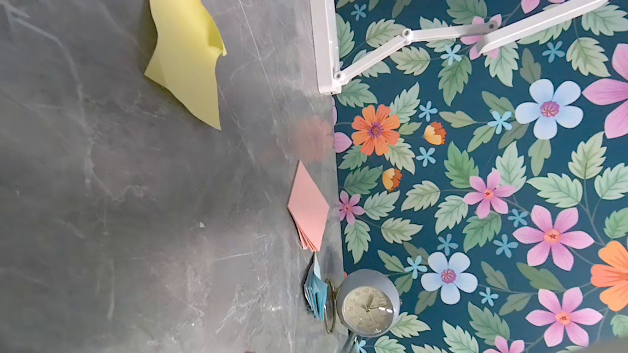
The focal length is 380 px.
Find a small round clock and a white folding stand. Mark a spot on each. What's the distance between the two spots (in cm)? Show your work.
Small round clock: pixel (368, 300), depth ≈ 53.1 cm
White folding stand: pixel (334, 78), depth ≈ 58.1 cm
Gap in the image plane ≈ 31.0 cm
Depth gap = 58.1 − 53.1 = 5.0 cm
Total distance = √(gap in the image plane² + depth gap²) = √(31.0² + 5.0²) = 31.4 cm
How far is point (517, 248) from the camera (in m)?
0.637
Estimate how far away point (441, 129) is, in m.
0.670
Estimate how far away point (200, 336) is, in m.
0.248
